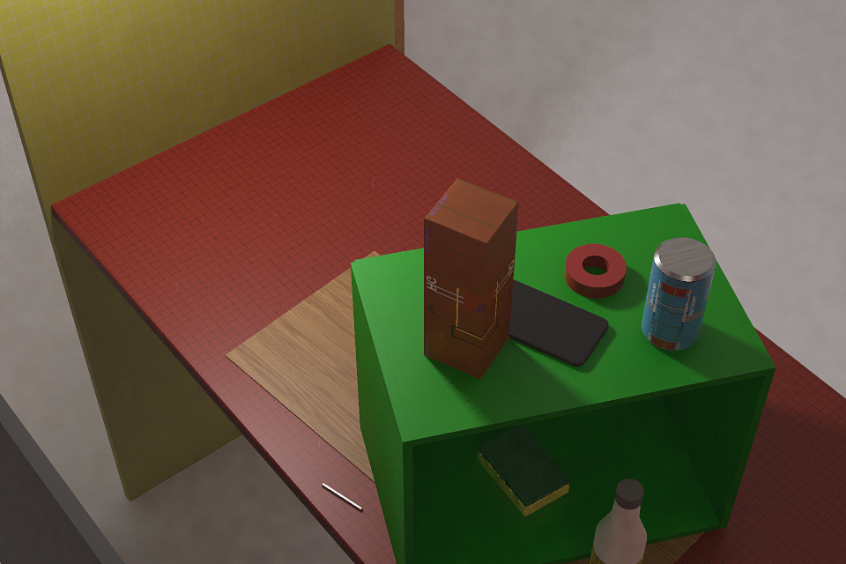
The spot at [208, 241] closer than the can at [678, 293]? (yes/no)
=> no
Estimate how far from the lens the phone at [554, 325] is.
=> 1.50m
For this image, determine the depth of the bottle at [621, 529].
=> 1.50m
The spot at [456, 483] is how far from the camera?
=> 1.74m
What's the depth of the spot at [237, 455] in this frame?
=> 2.81m
